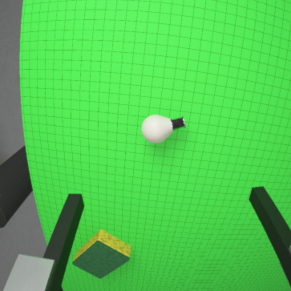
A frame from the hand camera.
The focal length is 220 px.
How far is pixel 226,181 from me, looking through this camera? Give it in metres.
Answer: About 0.273 m.
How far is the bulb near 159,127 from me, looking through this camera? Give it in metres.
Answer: About 0.220 m.
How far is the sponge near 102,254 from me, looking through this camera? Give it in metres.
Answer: About 0.308 m.
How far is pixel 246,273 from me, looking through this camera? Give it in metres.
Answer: About 0.360 m.
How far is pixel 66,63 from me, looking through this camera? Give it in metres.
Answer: About 0.226 m.
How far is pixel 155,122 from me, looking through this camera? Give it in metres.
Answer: About 0.221 m.
